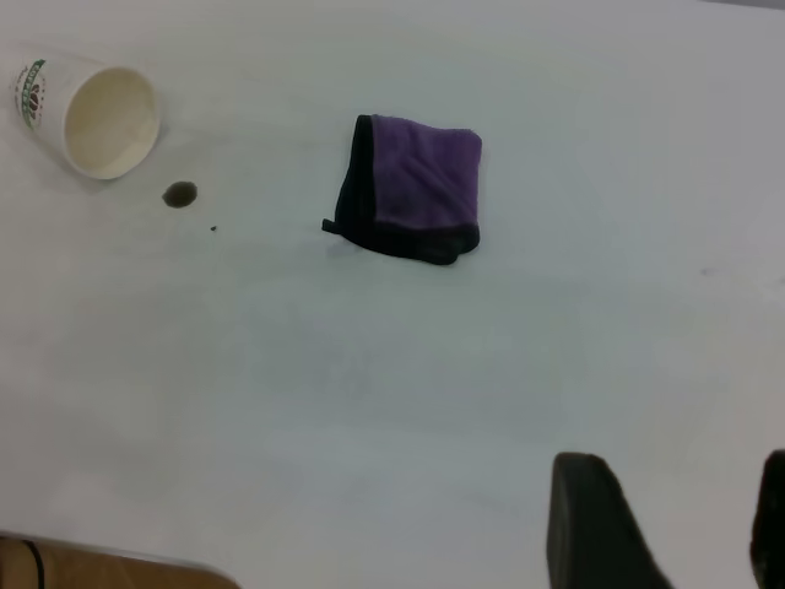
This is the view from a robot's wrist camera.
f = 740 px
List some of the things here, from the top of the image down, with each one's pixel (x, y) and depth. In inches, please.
white paper cup: [102, 119], 23.4 in
purple cloth: [426, 177], 23.2 in

